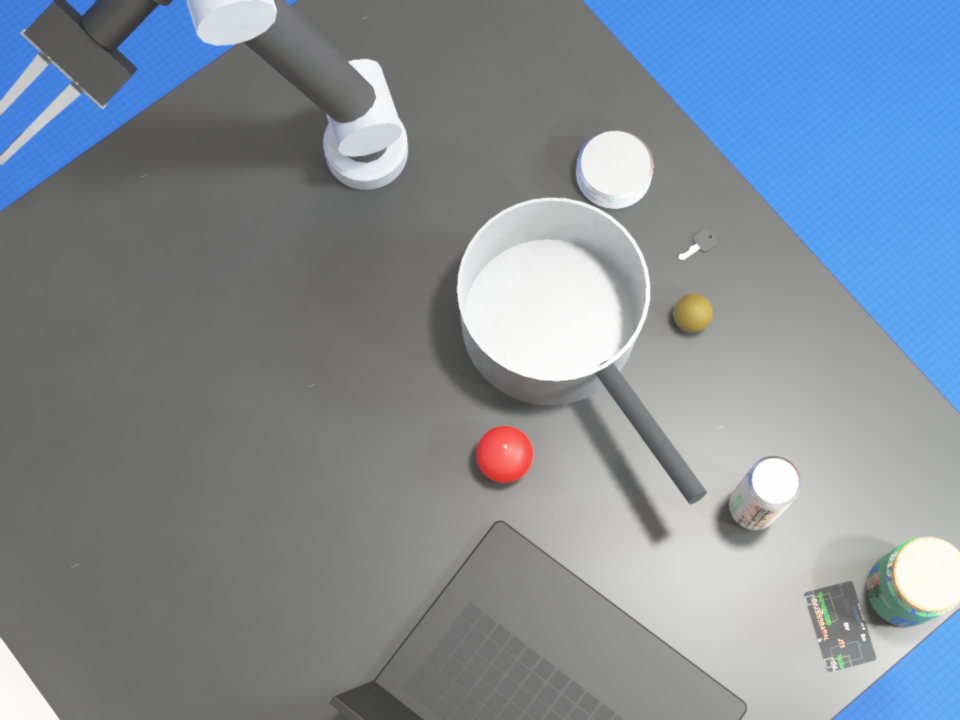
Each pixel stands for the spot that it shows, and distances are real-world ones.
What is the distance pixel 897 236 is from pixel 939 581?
130.9 cm

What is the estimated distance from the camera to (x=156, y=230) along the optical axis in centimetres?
182.9

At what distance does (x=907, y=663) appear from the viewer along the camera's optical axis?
2.615m

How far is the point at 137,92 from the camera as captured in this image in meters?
2.888

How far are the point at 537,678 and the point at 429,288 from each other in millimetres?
444

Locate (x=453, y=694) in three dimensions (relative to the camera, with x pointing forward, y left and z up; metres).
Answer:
(1.676, 0.027, -0.345)

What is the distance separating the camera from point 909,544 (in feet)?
5.317

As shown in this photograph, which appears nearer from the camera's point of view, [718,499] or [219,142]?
[718,499]

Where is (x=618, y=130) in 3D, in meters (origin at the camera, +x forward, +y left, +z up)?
(1.828, -0.156, 0.258)

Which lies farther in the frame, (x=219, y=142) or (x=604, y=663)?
(x=219, y=142)

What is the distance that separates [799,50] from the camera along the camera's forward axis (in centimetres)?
291.3

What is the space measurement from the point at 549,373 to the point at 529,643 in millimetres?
295

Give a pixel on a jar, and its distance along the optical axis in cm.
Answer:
(915, 582), 160.9 cm

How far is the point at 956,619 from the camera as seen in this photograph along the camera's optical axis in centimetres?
263.4

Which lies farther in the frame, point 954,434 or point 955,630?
point 955,630

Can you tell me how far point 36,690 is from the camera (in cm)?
168.0

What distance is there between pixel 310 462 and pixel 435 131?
40.9cm

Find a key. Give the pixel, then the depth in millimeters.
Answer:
[701, 243], 1822 millimeters

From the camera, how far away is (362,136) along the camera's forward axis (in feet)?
5.629
